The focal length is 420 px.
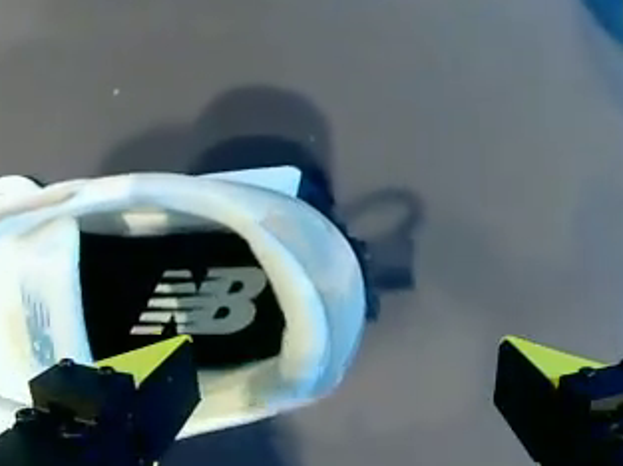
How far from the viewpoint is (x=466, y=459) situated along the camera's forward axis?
0.24 meters

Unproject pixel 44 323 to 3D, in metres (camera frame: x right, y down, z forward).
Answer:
(-0.085, 0.031, 0.113)

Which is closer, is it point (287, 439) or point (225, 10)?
point (225, 10)

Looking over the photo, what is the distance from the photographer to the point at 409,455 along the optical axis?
234 millimetres

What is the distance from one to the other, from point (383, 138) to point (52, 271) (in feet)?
0.56

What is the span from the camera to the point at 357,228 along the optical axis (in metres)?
0.22

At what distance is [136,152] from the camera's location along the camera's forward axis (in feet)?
0.66

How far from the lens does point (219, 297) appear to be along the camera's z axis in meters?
0.17

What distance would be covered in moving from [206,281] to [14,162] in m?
0.14

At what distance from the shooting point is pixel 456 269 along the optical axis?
0.752 ft

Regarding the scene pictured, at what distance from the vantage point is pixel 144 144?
20.2cm

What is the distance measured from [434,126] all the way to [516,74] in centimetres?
7.1

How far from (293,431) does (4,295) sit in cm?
17.0

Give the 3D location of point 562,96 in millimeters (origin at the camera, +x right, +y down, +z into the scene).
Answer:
(166, -87, 232)

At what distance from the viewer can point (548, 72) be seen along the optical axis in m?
0.23

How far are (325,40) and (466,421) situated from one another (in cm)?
24.5

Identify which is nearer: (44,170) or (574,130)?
(44,170)

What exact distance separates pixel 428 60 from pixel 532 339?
187mm

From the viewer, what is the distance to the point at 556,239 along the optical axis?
0.24 metres

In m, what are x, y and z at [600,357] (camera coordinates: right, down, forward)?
(0.211, 0.100, 0.251)

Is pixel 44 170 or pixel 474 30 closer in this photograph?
pixel 44 170
